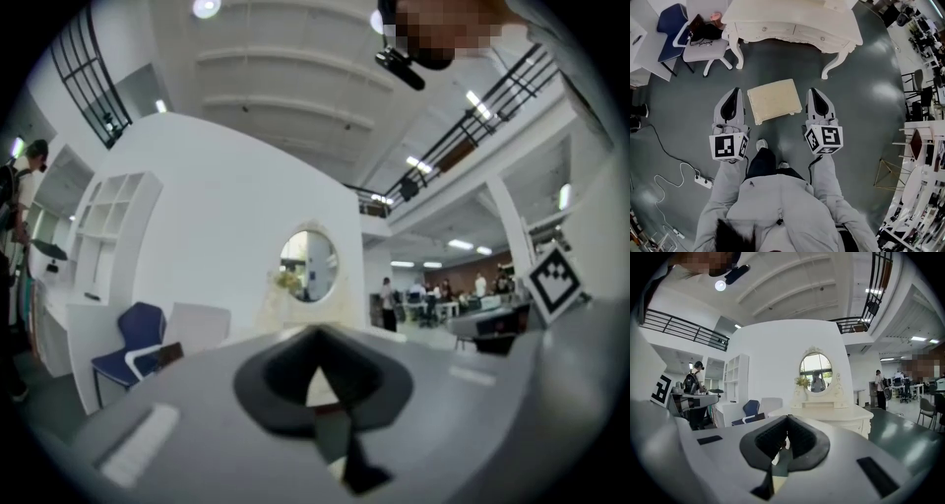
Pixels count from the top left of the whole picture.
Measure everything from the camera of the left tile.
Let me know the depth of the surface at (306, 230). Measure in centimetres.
117
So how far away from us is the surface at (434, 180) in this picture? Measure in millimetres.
2451
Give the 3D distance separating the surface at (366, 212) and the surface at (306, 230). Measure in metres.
2.97
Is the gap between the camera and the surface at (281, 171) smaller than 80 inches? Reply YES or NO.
YES
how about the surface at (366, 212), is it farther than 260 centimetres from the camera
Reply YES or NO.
YES
